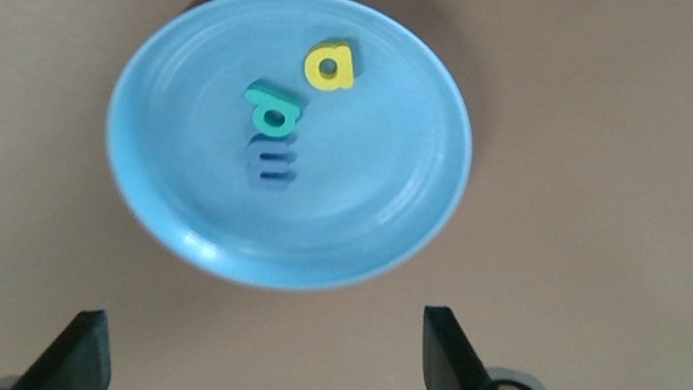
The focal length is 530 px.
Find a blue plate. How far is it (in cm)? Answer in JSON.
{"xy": [408, 180], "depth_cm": 31.6}
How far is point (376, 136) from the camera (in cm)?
30.5
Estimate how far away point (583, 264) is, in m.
0.357
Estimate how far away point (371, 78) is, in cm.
28.6
